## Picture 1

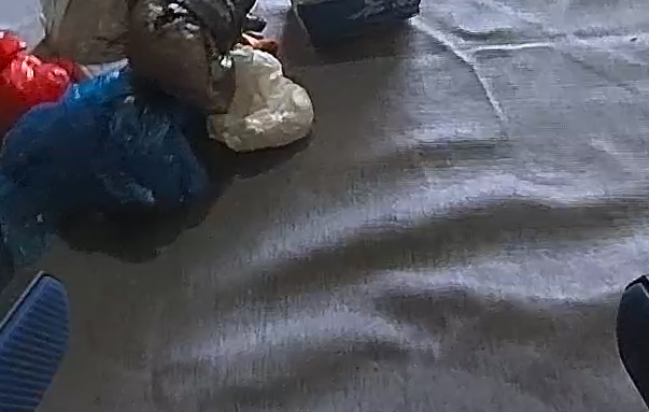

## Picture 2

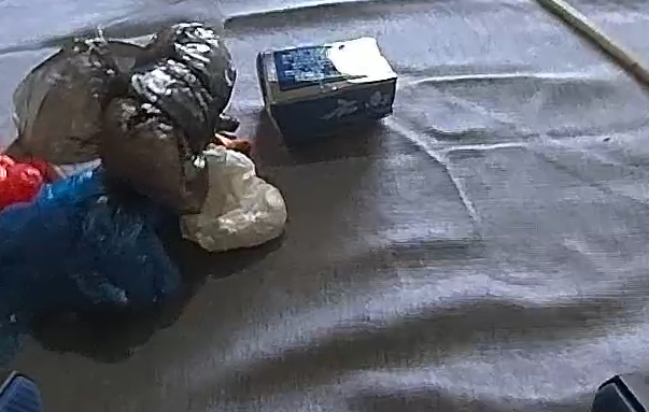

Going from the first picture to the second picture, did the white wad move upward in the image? No
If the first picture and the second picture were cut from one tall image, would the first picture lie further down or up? Down
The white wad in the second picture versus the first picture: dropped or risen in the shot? Dropped
